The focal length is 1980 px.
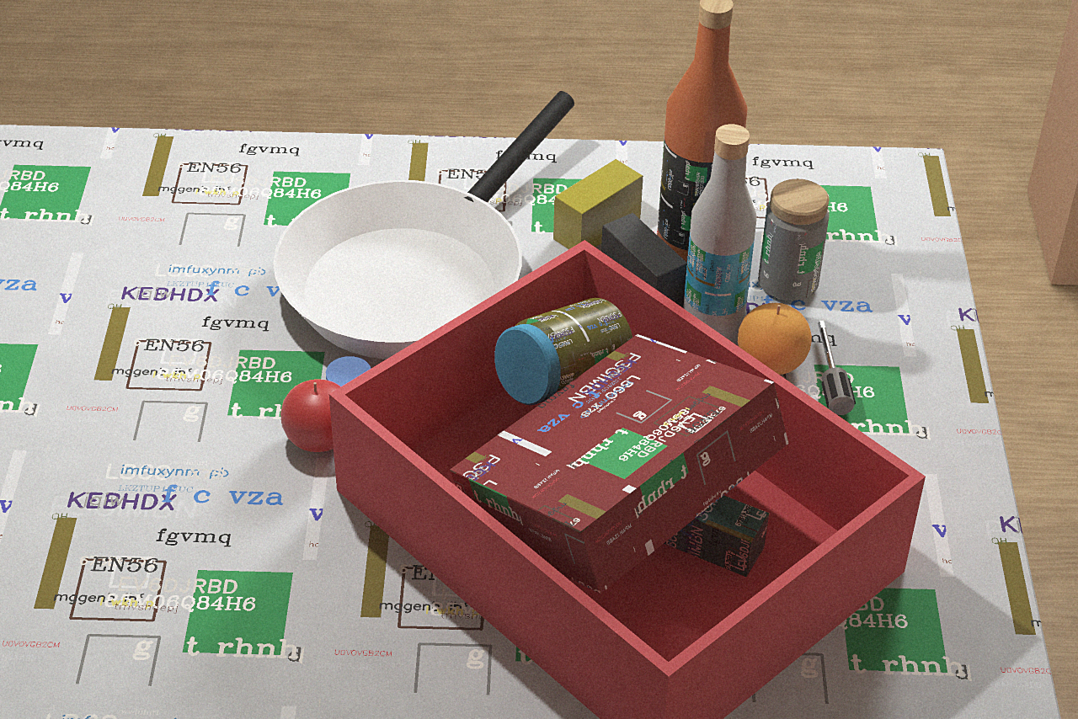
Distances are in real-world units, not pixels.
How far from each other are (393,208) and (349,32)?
1726 millimetres

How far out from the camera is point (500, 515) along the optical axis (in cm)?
159.5

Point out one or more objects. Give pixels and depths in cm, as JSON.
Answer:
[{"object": "block", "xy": [596, 204], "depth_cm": 195.7}]

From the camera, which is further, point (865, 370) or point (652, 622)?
point (865, 370)

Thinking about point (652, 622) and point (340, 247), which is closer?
point (652, 622)

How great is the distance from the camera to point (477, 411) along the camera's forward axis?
182.1 centimetres

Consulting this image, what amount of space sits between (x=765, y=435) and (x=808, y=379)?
0.260 m

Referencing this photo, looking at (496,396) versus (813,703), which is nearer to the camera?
(813,703)

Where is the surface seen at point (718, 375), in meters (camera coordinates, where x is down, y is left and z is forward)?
(0.013, -0.149, 1.636)

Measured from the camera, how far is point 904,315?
75.99 inches

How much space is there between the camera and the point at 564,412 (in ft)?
5.413

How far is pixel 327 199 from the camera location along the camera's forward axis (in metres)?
1.975

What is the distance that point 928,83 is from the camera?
3.567m

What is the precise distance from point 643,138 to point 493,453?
1.882 metres

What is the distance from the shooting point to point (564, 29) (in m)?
3.674

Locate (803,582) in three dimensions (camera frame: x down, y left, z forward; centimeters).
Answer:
(17.4, -20.6, 154.6)

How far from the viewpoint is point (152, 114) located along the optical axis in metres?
3.465

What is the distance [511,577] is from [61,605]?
387mm
